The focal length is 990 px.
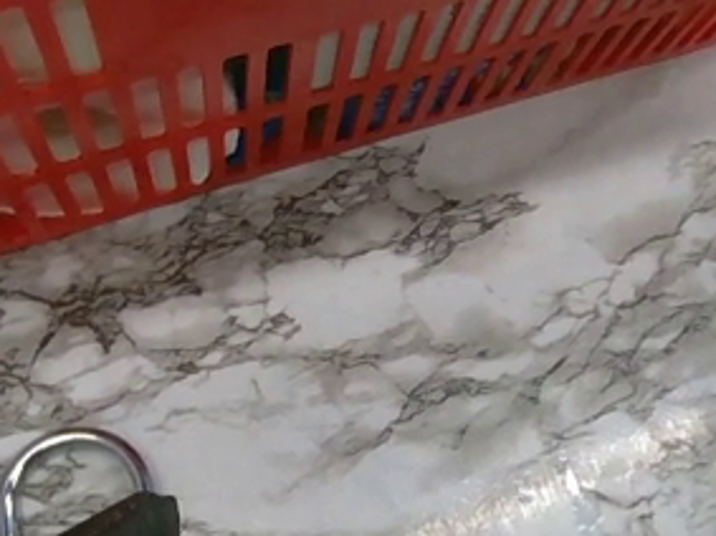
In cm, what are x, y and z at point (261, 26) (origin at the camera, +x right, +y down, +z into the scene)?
(-2.8, -7.3, 32.2)

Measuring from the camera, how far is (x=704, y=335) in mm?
435

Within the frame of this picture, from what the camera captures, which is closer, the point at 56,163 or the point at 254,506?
the point at 56,163

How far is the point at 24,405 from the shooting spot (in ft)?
1.27

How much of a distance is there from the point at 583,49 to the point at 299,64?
143mm

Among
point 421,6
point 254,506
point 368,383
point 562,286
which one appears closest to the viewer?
point 421,6

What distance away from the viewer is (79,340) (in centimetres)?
40.1

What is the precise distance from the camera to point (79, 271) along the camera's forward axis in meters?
0.41

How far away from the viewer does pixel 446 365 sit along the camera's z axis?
0.41 meters

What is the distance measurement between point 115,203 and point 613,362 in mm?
215

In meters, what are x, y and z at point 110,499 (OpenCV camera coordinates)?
(-0.092, 0.087, 0.377)

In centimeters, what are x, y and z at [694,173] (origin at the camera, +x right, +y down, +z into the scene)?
(16.2, -4.6, 47.0)

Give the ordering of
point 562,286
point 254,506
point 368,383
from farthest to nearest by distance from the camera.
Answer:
point 562,286
point 368,383
point 254,506

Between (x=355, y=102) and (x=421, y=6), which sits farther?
(x=355, y=102)

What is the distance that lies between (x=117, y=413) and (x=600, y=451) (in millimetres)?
195

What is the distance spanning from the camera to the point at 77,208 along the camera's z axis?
1.294 ft

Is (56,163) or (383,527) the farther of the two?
(383,527)

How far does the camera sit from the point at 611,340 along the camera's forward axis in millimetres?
428

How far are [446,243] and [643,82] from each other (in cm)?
14.0

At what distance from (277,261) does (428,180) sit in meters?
0.08

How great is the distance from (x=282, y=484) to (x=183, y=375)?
5.8cm

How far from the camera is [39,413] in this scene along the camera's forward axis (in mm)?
388

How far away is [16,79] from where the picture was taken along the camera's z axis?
0.989ft
